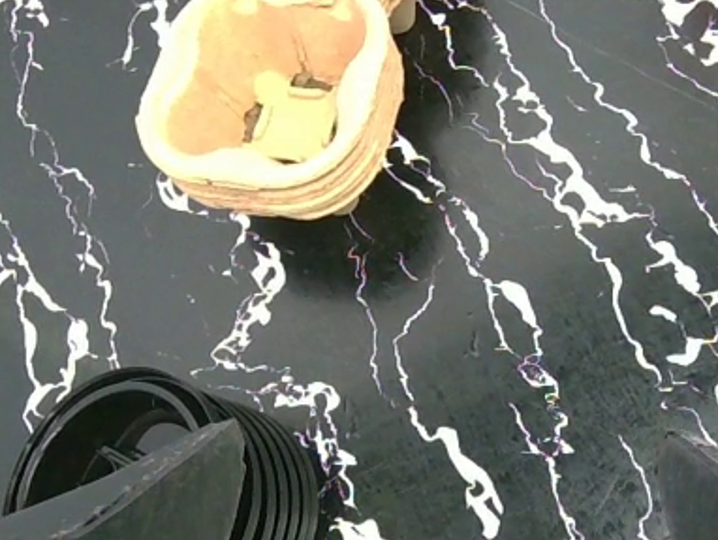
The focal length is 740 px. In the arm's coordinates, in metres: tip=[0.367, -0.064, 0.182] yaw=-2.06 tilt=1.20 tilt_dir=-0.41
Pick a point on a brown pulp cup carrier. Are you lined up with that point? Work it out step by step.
Brown pulp cup carrier: pixel (296, 76)
Where the gripper would land if it went straight down: (525, 530)
Offset right in the image ≈ -0.105 m
Offset up in the image ≈ 0.212 m
Image right, in the arm's axes = (cos(yaw), sin(yaw)) = (cos(-2.06), sin(-2.06)) = (-0.470, -0.883)
Image up, in the arm's axes = (-sin(yaw), cos(yaw)) = (0.883, -0.470)
Move = offset right · image right + offset up · image up = -0.105 · (-0.470, -0.883) + 0.212 · (0.883, -0.470) = (0.237, -0.007) m
Goal = tip + move = (0.367, -0.064) + (0.237, -0.007) = (0.604, -0.071) m
Length of the move = √(0.237² + (-0.007)²) = 0.237 m
Lined up (within 0.02 m)? 0.237 ≥ 0.02, so no
